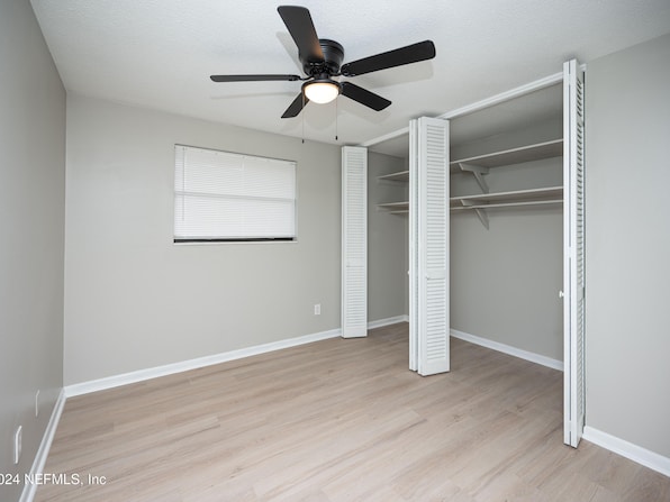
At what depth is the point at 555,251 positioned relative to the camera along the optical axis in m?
3.28

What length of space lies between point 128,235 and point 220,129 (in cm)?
137

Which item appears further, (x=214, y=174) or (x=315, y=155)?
(x=315, y=155)

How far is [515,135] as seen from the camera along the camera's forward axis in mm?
3562

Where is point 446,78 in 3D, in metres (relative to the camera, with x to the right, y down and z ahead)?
(0.83, -1.28, 2.41)

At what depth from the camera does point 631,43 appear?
6.29 feet

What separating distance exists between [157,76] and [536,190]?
3.16 meters

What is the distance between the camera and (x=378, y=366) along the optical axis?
3.29m

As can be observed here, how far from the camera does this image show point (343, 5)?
64.3 inches

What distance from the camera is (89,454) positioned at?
78.3 inches

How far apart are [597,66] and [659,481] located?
2.47 meters

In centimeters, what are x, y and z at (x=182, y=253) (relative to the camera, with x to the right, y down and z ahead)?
(-149, 2, 320)

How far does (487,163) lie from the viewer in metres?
3.58

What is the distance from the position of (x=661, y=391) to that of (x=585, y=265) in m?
0.80

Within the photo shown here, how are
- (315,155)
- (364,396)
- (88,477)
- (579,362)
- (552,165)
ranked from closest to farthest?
(88,477) → (579,362) → (364,396) → (552,165) → (315,155)

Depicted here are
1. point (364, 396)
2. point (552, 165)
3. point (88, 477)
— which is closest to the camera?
point (88, 477)

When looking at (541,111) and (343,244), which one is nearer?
(541,111)

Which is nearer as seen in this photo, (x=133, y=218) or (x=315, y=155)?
(x=133, y=218)

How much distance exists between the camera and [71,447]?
2051mm

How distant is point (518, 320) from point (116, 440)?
3786mm

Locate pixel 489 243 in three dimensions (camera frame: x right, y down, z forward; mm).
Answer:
(1851, -94, 3893)

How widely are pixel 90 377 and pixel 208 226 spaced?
1644mm

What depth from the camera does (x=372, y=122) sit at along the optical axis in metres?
3.37
